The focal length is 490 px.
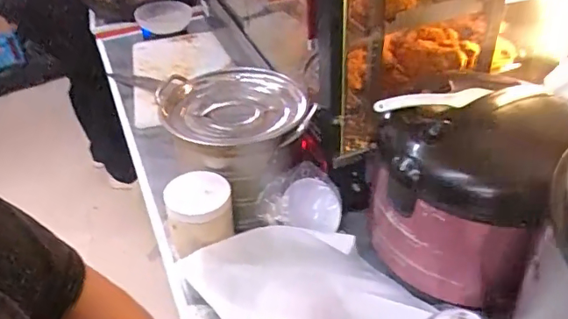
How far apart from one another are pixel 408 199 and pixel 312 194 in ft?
0.671

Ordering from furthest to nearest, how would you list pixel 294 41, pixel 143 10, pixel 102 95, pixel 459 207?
pixel 102 95 → pixel 143 10 → pixel 294 41 → pixel 459 207

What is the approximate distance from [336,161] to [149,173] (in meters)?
0.381

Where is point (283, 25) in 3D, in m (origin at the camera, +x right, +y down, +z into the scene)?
(-0.001, -0.287, 1.058)

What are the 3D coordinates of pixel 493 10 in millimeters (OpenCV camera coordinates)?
(333, -238, 785)

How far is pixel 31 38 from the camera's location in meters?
2.181

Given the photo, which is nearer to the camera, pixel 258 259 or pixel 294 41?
pixel 258 259

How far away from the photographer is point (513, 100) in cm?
63.0

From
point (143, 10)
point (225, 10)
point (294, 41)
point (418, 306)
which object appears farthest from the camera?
point (143, 10)

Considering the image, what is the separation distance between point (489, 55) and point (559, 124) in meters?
0.275

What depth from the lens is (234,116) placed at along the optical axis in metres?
0.747

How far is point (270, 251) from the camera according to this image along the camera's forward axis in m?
0.679

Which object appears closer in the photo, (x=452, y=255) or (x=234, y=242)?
(x=452, y=255)

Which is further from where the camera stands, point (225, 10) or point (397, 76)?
point (225, 10)

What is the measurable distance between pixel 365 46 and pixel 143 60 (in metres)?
0.749

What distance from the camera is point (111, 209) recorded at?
2.064m

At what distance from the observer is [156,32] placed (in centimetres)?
140.5

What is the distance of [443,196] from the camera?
1.822 ft

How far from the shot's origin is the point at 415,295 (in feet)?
2.167

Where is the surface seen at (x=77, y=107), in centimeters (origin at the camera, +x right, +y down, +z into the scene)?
(-89.9, -22.7, 214.4)

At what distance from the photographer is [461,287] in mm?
611

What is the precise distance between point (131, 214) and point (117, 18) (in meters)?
0.850

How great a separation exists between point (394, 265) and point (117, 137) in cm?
166.8
